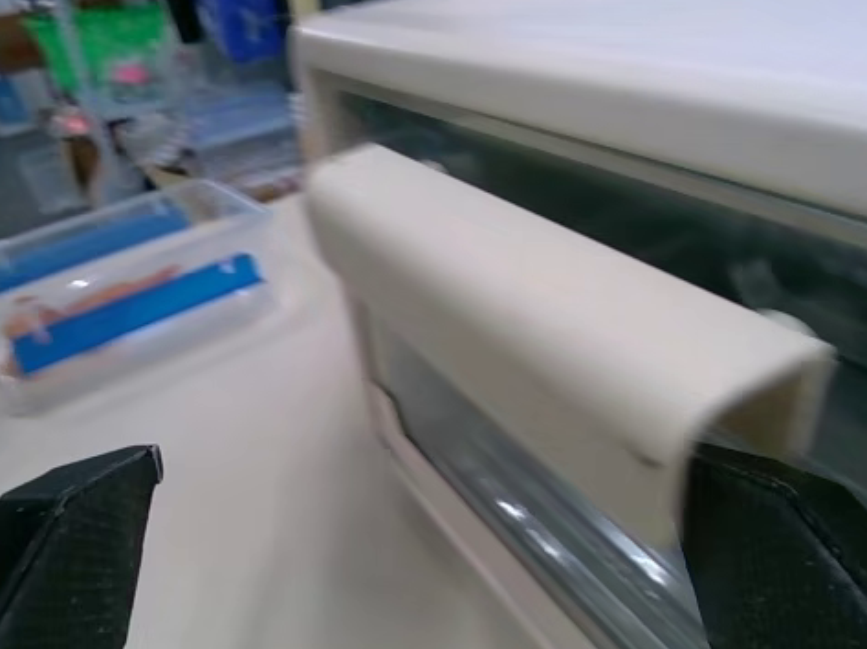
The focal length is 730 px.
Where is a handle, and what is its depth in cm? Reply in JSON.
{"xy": [536, 329], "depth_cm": 10.3}
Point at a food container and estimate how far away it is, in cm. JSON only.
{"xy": [116, 299], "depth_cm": 42.2}
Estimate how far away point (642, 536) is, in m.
0.095
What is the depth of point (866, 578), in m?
0.063
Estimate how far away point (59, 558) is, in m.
0.071
